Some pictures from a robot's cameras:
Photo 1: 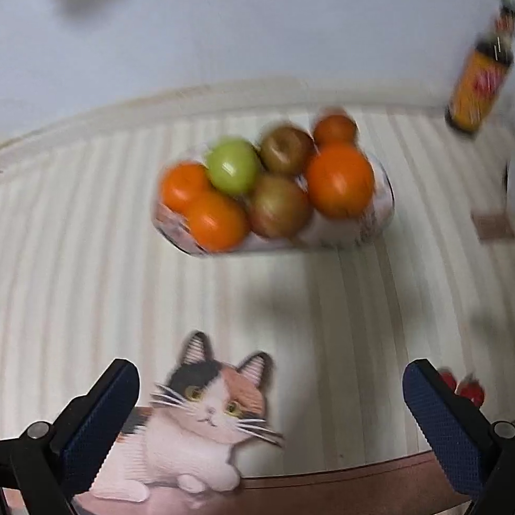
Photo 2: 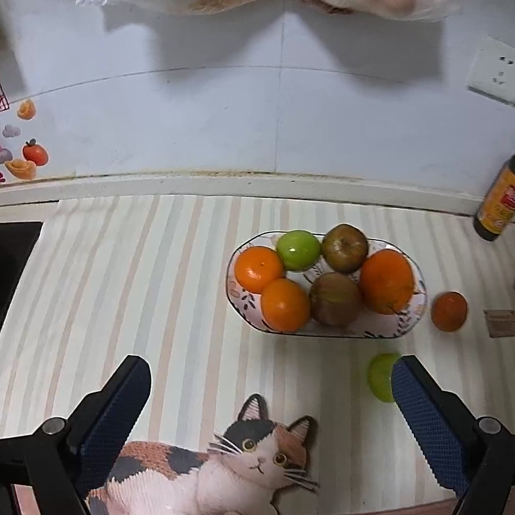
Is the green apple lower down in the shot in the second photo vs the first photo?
Yes
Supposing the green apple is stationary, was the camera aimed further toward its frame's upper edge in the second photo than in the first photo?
Yes
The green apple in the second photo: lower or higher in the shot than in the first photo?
Lower
